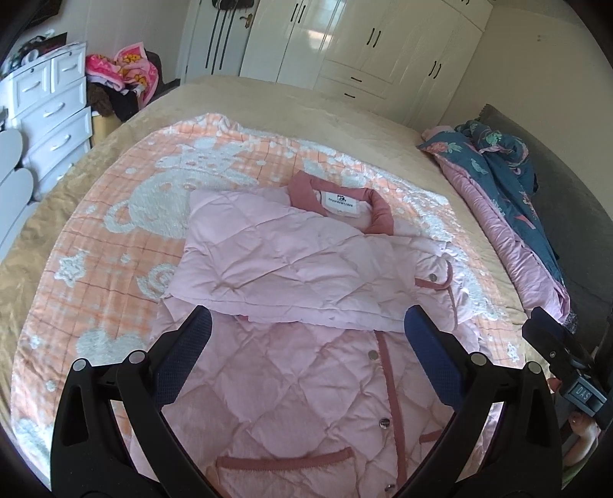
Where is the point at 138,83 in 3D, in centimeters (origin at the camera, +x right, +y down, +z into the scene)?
(-123.6, -118.4, 109.7)

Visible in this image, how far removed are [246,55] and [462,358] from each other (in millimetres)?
2625

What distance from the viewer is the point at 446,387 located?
0.062 metres

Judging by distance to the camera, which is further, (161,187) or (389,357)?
(161,187)

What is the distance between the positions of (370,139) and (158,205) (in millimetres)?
898

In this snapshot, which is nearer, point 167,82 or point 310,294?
point 310,294

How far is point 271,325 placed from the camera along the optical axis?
26.9 centimetres

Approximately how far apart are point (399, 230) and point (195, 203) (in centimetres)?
39.3

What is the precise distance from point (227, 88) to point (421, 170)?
1001 mm

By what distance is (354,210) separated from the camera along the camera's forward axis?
48.1 cm

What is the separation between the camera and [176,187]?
392 millimetres

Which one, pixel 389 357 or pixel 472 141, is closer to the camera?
pixel 389 357

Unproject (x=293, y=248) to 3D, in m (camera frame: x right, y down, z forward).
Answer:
(-0.016, 0.005, 0.298)

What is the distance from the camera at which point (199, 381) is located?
191mm

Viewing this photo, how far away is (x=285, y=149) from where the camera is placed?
1.918ft

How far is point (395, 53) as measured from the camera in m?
1.714

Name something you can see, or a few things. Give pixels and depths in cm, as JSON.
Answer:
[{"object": "pale pink quilted jacket", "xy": [291, 268], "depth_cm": 27.8}, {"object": "darker pink collar", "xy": [381, 214], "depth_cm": 47.0}]

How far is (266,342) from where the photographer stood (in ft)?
0.824
